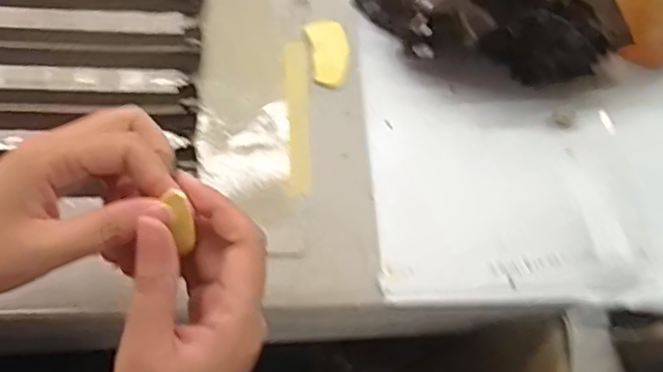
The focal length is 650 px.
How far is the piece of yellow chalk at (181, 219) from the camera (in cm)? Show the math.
Endpoints: (172, 189), (190, 254)
True size: about 3.1 cm
Apparent size = sqrt((190 - 172)^2 + (254 - 189)^2) = 67 px
Distance = focal length * true size / apparent size = 650 * 3.1 / 67 = 30.1 cm
